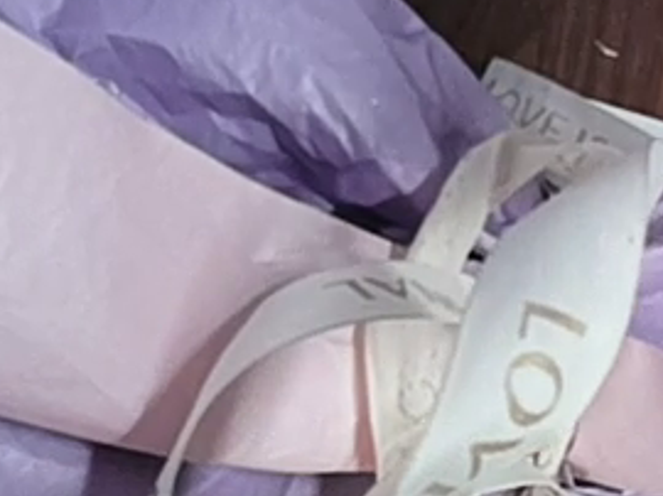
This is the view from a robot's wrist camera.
Input: Report the depth difference of the point at column 475, row 143 with respect to the point at column 386, row 394. Roughly is fine. Use a full sentence.
Output: The difference in camera distance, the point at column 475, row 143 minus the point at column 386, row 394, is 3 centimetres.
Input: Estimate the distance from the camera to the ribbon located at column 551, row 352. Roughly is fine. Use a full sentence.
Output: The ribbon located at column 551, row 352 lies at roughly 10 centimetres from the camera.
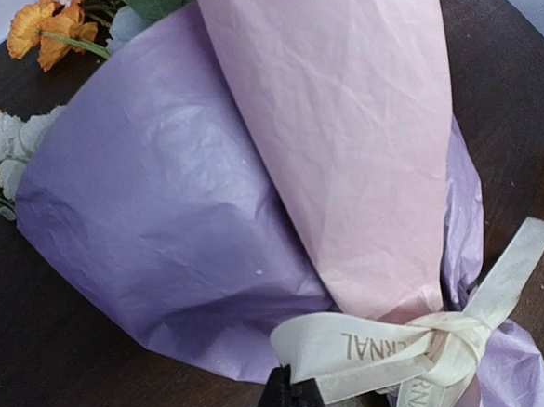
Input: Estimate the distance from the camera to the point at column 57, row 360. Roughly is fine. Use a full sentence.
Output: The point at column 57, row 360 lies at roughly 15 centimetres from the camera.
